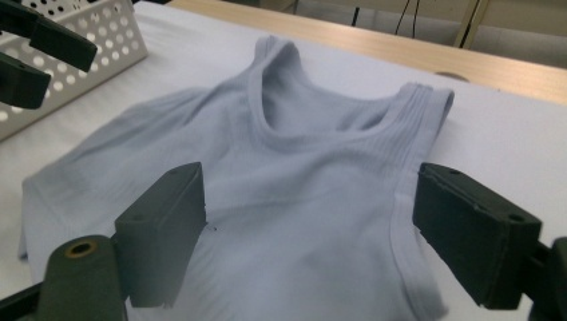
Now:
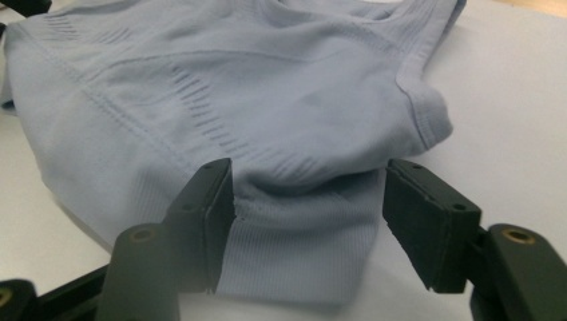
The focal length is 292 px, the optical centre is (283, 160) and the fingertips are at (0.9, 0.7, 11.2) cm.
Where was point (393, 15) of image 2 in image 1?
[384, 121]
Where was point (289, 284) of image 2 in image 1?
out of view
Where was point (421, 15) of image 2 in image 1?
[411, 124]
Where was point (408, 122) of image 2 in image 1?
[406, 309]
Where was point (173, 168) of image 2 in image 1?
out of view
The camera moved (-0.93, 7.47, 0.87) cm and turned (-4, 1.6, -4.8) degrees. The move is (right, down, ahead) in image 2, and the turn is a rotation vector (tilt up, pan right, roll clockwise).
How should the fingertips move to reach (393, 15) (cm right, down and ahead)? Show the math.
Same point in image 1: (384, 121)
Lens distortion: small
Corrected for the turn = (384, 121) rotated by (4, -1.6, 4.8) degrees = (380, 109)
Shift in y = 109 − 15 = 94 px
Pixels from centre = 109 − 160 = -51 px
Depth = (focal length × move down − pixels from centre × move ahead) ÷ shift = (292 × 7.47 − (-51) × 0.87) ÷ 94 = (2181.24 − (-44.37)) ÷ 94 = 2225.61 ÷ 94 = 23.7 cm
Right of the camera ≈ 9.1 cm
Down from the camera ≈ -11.8 cm
Offset = (right, down, depth) − fingertips = (9.1, -11.8, 23.7) − (0.9, 0.7, 11.2) = (8.2, -12.5, 12.5) cm
If I closed now, would that point be between the fingertips? no
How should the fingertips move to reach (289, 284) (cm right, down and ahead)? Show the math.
Same point in image 1: out of view, so can't triangulate
Estimated depth ≈ 10.7 cm
Right of the camera = (x − centre x) × depth ÷ focal length = (289 − 283) × 10.7 ÷ 292 = 0.2 cm
Down from the camera = (y − centre y) × depth ÷ focal length = (284 − 160) × 10.7 ÷ 292 = 4.5 cm
Offset = (right, down, depth) − fingertips = (0.2, 4.5, 10.7) − (0.9, 0.7, 11.2) = (-0.7, 3.8, -0.5) cm
If I closed now, would that point be between the fingertips? no
